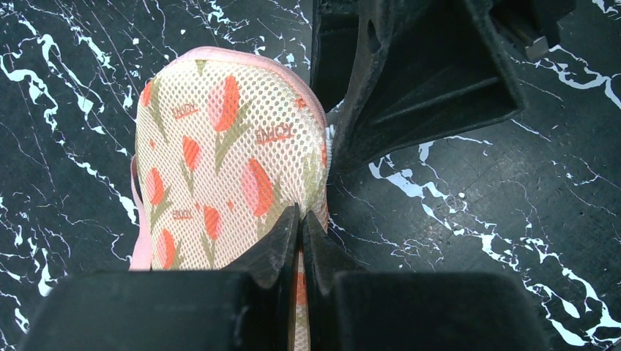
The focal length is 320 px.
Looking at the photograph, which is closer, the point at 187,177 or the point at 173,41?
the point at 187,177

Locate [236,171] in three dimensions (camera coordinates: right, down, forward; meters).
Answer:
(-0.036, -0.004, 0.166)

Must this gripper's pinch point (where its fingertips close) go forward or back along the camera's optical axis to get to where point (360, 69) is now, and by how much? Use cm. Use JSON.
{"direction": "back", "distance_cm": 4.2}

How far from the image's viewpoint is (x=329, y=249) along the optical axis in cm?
9.4

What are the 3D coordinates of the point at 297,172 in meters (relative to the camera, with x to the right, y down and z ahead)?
(-0.003, -0.003, 0.144)

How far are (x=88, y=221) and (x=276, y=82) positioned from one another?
26.3 centimetres

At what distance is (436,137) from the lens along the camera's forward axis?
0.425ft

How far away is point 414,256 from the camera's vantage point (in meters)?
0.245

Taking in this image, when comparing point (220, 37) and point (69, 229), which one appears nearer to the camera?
point (220, 37)

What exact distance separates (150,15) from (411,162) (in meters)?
0.264

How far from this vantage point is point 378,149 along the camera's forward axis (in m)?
0.142

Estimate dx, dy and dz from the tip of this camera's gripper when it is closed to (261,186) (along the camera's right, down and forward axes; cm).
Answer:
(-2.0, -1.5, 0.9)

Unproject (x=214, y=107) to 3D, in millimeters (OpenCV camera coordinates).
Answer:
(-47, -37, 164)

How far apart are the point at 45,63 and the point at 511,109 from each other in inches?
15.57

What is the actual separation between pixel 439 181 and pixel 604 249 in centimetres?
12.0

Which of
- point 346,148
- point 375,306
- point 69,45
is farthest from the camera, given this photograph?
point 69,45

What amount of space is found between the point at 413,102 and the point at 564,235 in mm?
188

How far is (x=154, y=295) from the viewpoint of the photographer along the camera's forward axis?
0.032m

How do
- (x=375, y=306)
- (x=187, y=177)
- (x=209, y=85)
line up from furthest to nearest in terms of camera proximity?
(x=187, y=177)
(x=209, y=85)
(x=375, y=306)

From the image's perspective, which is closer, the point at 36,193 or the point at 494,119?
the point at 494,119

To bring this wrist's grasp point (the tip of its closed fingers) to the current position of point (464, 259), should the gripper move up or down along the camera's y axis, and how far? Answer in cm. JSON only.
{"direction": "down", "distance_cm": 4.3}

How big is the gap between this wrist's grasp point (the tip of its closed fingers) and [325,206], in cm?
1.3

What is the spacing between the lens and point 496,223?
233mm

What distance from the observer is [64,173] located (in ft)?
1.009

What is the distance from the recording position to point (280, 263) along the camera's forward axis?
0.276ft

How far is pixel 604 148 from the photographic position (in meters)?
0.218
